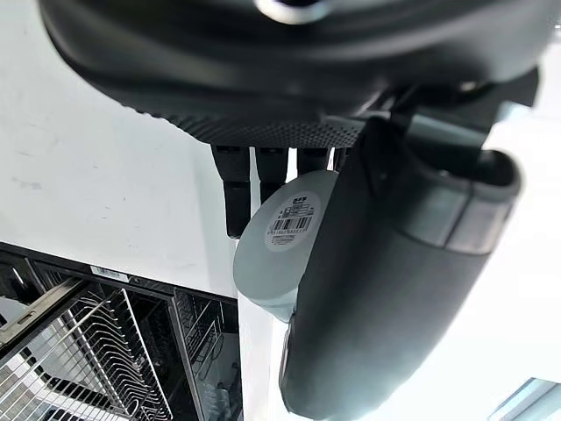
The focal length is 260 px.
ok so the spot at pixel [371, 299] and the spot at pixel [258, 298], which one is further away from the camera in this shot
Reply in plain English.
The spot at pixel [258, 298] is further away.
So how far away from us is the spot at pixel [513, 62] in this picture? Reply in plain English.
42 mm from the camera.
I'm wondering how far the spot at pixel [268, 115] is from the spot at pixel [31, 210]. Reply in plain English.
Around 411 mm.
